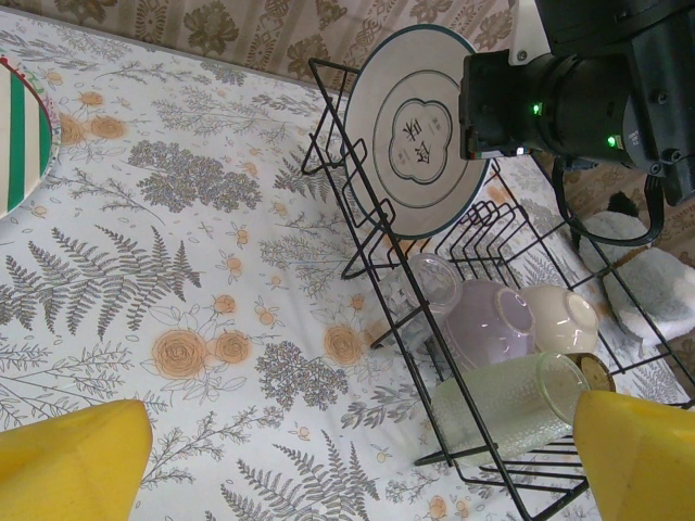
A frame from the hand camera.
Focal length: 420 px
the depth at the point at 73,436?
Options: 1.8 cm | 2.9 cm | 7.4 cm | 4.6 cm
7.4 cm
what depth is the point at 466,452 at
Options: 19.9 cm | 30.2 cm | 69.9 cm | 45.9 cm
30.2 cm
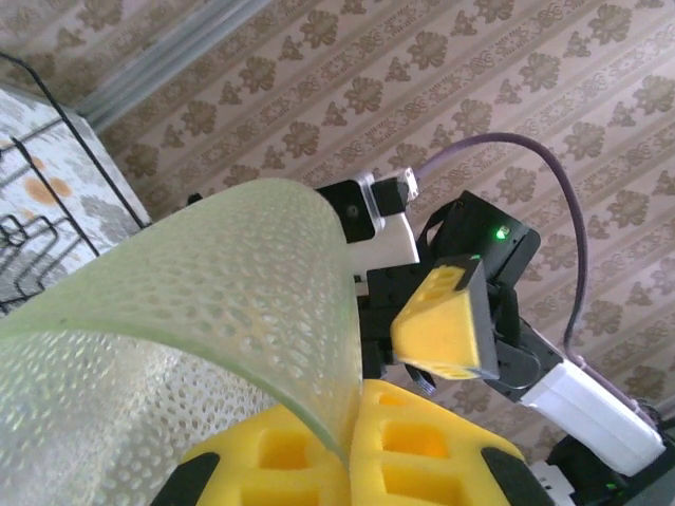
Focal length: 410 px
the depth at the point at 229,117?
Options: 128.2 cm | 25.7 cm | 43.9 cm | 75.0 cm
75.0 cm
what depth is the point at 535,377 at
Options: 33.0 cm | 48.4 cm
33.0 cm
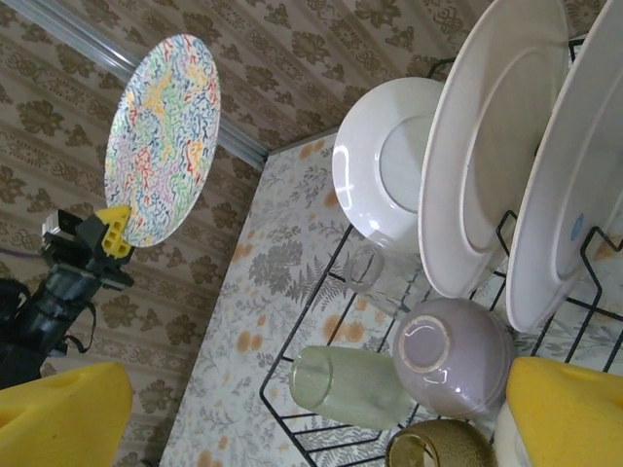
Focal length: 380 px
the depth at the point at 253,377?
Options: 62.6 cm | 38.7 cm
62.6 cm
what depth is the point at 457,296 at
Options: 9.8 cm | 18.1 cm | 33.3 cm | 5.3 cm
33.3 cm
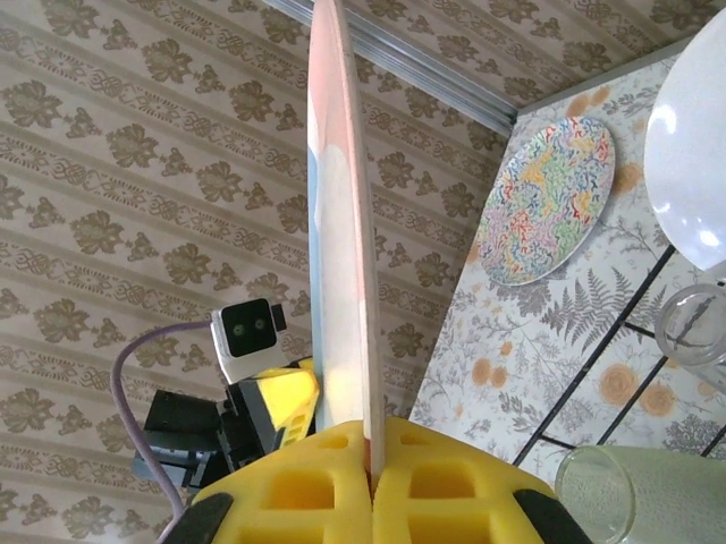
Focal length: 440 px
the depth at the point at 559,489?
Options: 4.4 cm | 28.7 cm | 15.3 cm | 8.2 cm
28.7 cm
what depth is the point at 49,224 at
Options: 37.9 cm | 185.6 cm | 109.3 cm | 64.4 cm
64.4 cm
